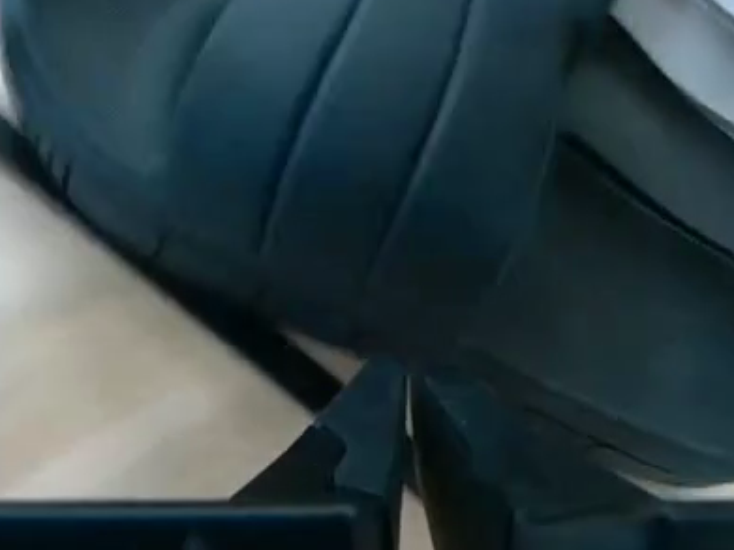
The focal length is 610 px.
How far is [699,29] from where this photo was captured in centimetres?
30.6

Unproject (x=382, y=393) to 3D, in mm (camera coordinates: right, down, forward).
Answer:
(2, 16, 84)

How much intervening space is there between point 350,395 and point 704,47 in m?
0.305

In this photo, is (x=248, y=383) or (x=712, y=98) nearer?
(x=248, y=383)

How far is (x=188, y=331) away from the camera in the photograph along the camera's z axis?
0.483 feet

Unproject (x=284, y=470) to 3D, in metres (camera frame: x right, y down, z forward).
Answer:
(-0.009, 0.020, 0.063)

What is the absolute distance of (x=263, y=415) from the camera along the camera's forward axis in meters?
0.147

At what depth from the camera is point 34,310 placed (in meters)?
0.132

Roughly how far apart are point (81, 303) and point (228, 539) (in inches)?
4.67

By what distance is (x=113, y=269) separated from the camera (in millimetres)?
145

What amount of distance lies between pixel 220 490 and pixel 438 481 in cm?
7.1

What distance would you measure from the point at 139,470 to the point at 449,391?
7.9 cm

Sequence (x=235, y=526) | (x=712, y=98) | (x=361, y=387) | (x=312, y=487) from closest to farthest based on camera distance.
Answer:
1. (x=235, y=526)
2. (x=312, y=487)
3. (x=361, y=387)
4. (x=712, y=98)

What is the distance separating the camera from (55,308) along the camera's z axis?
13.4 cm

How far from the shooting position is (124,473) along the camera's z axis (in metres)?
0.128

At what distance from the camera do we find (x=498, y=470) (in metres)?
0.064

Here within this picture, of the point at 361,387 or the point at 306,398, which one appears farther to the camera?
the point at 306,398

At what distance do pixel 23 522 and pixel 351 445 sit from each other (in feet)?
0.128

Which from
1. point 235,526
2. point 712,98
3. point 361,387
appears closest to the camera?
point 235,526

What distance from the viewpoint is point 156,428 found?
0.440ft

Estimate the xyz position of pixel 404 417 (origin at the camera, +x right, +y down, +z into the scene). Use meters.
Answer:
(0.005, 0.018, 0.079)

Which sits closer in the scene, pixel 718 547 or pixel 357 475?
pixel 718 547
